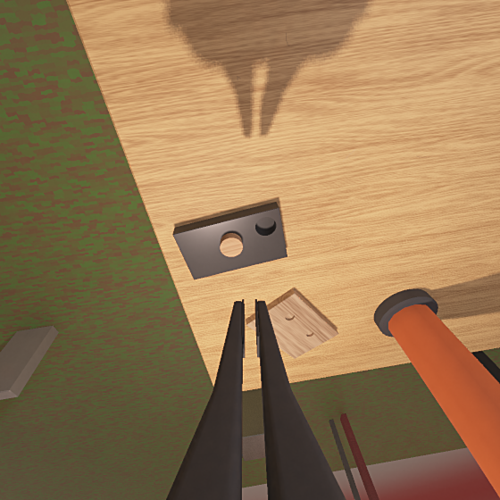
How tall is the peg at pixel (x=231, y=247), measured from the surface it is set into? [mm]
10
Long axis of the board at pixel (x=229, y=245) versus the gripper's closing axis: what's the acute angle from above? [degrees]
12
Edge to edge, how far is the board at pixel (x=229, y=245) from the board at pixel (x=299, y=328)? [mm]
66
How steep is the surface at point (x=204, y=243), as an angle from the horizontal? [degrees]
0
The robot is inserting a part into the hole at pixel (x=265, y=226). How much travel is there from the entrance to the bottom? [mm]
11
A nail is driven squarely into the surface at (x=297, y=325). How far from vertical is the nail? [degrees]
0
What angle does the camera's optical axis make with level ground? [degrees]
56
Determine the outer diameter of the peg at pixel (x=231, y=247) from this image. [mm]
24
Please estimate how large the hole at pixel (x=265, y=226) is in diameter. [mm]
23
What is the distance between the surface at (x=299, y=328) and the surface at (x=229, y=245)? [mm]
192
